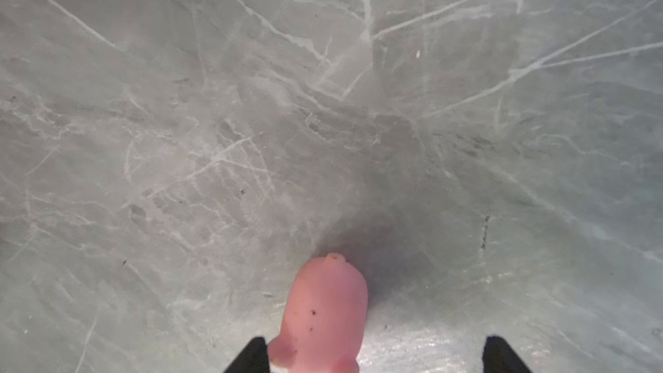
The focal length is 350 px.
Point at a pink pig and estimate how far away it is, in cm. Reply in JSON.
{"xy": [313, 348], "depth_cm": 12.0}
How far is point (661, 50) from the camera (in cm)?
14.9
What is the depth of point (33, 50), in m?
0.158
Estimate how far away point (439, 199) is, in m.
0.148
